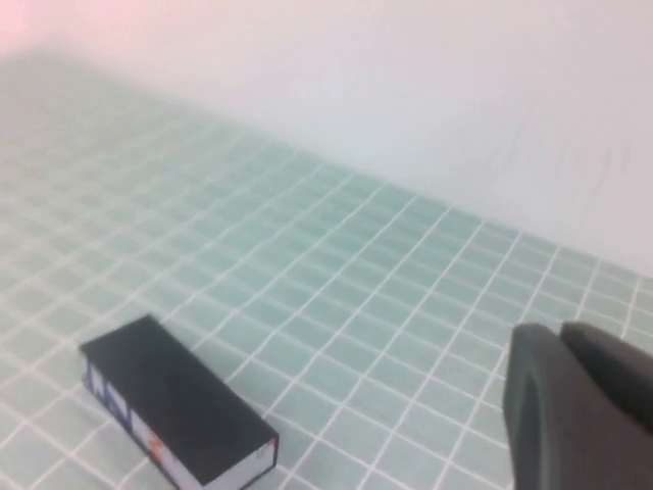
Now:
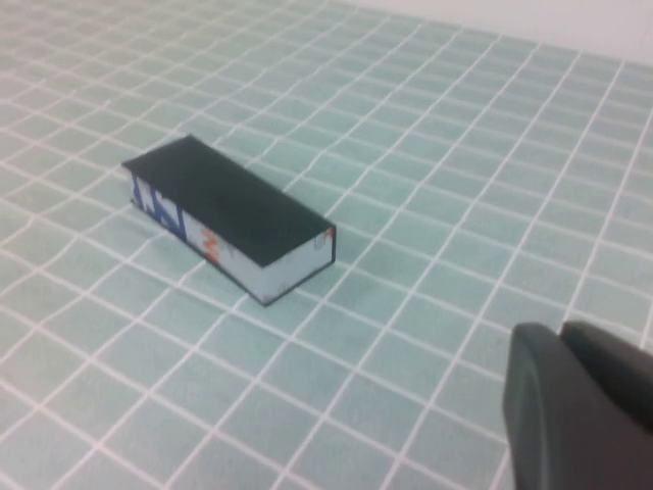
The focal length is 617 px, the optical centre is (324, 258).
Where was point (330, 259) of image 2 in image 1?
[271, 464]
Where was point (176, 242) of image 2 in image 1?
[121, 432]
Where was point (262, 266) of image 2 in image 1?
[203, 484]
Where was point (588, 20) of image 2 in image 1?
[527, 209]
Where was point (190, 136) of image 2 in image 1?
[147, 315]
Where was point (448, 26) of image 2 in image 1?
[402, 192]
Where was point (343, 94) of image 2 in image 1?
[299, 263]
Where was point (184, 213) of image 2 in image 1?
[132, 411]
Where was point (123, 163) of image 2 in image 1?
[80, 345]
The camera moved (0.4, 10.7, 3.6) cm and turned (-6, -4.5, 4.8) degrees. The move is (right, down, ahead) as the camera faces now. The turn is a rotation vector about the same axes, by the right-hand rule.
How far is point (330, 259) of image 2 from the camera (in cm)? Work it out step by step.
In image 1: (271, 464)
Lens distortion: small
Without the rotation = (271, 464) rotated by (6, 4.5, -4.8) degrees = (335, 396)
Parallax in y = 396 - 259 = 137 px
Pixels from centre = 396 - 258 = 138 px
Depth = (focal length * move down - pixels from centre * move ahead) / parallax = (617 * 10.7 - 138 * 3.6) / 137 = (6601.9 - 496.8) / 137 = 6105.1 / 137 = 44.6 cm
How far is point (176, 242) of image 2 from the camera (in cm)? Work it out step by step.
In image 1: (121, 432)
Lens distortion: small
Without the rotation = (121, 432) rotated by (6, 4.5, -4.8) degrees = (189, 375)
Parallax in y = 375 - 242 = 133 px
Pixels from centre = 375 - 258 = 117 px
Depth = (focal length * move down - pixels from centre * move ahead) / parallax = (617 * 10.7 - 117 * 3.6) / 133 = (6601.9 - 421.2) / 133 = 6180.7 / 133 = 46.5 cm
